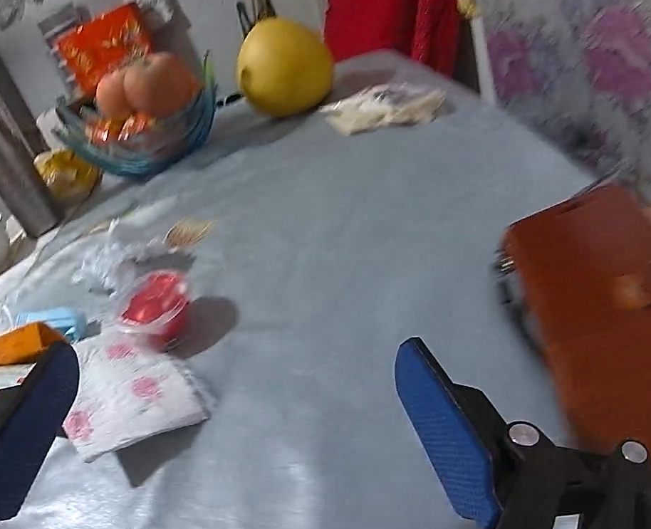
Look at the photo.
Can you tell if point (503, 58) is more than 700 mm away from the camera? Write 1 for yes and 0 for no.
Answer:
0
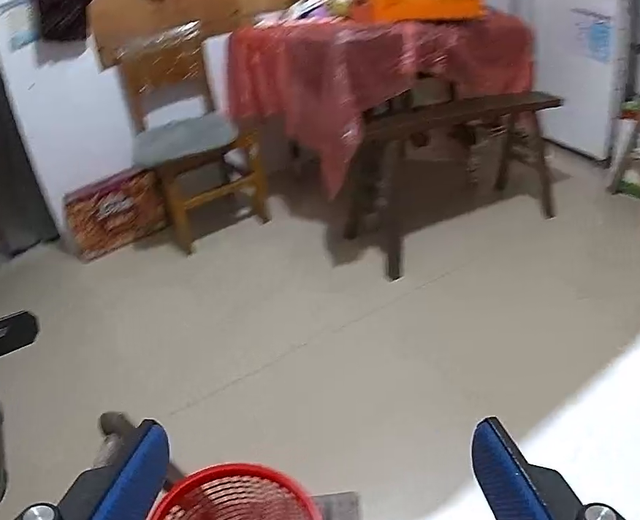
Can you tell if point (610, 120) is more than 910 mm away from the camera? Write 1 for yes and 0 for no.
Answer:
1
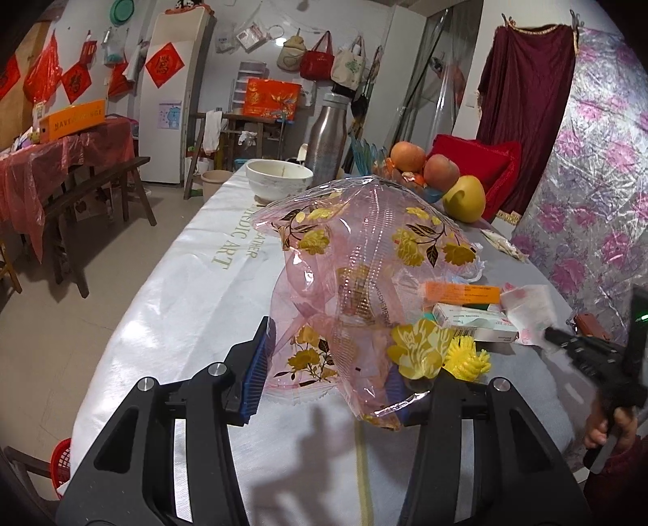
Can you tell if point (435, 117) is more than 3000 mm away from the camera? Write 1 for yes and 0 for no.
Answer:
0
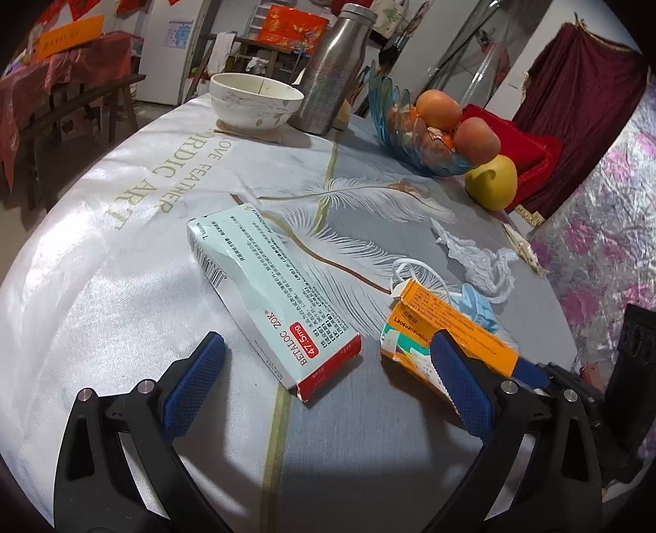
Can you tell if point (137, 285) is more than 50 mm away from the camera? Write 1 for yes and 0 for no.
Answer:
1
